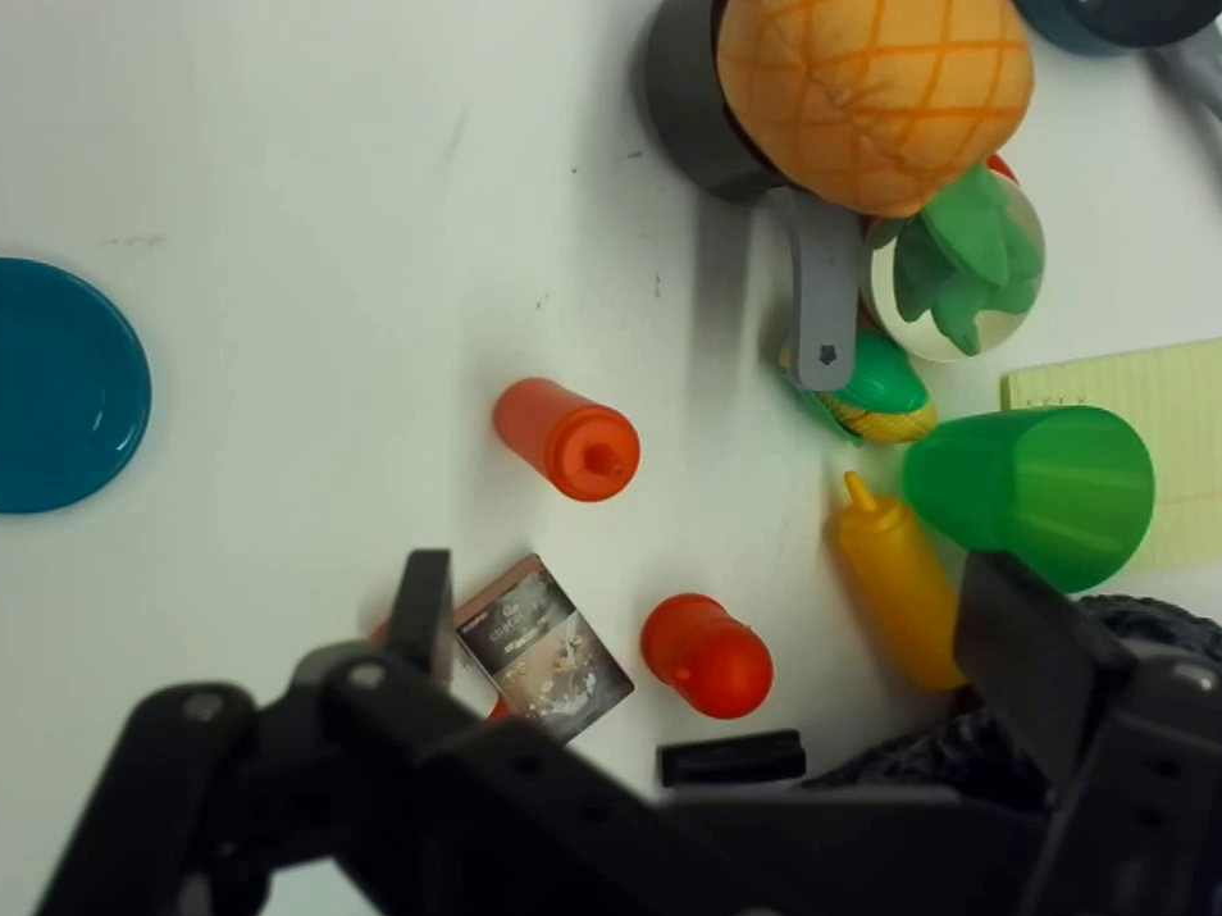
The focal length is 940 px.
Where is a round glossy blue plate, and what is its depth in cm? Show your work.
Pixel: (8, 384)
Opposite edges: (9, 258), (9, 513)
Span in pixels = 513 − 258 = 255 px
Real span ≈ 9.8 cm
Depth = focal length × real span ÷ span in pixels = 940 × 9.8 ÷ 255 = 36.1 cm
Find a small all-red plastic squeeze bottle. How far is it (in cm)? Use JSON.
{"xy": [566, 441], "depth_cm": 31.7}
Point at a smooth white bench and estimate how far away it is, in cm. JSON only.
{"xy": [311, 165], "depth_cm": 37.8}
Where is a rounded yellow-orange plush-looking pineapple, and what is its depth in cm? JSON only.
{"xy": [874, 98], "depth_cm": 28.1}
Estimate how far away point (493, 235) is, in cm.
39.8
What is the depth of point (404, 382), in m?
0.40
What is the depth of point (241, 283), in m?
0.38
